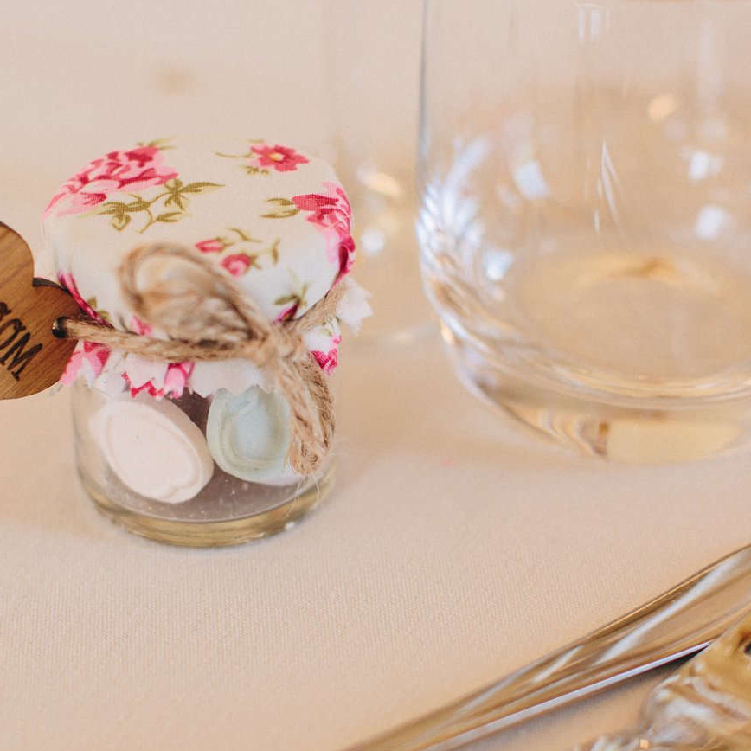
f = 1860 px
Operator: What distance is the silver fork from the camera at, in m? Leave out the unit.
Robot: 0.27
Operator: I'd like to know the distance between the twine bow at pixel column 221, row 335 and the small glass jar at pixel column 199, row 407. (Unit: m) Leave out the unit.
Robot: 0.02
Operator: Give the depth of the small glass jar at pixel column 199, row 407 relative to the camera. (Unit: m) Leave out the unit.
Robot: 0.30
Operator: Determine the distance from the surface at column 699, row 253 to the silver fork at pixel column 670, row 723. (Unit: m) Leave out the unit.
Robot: 0.12
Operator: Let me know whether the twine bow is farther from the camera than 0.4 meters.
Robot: nope
